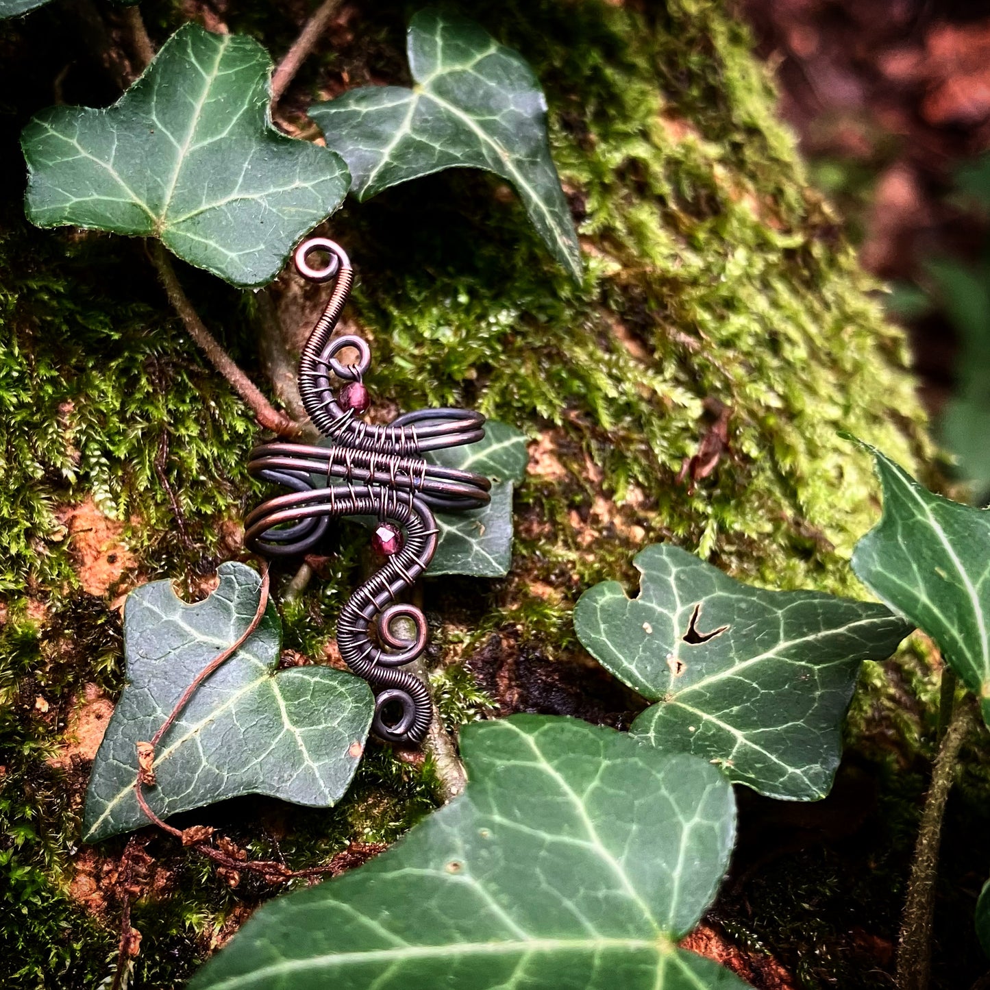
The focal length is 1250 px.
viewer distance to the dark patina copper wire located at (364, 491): 119 millimetres
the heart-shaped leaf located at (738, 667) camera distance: 121 millimetres
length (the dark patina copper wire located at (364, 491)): 49 millimetres
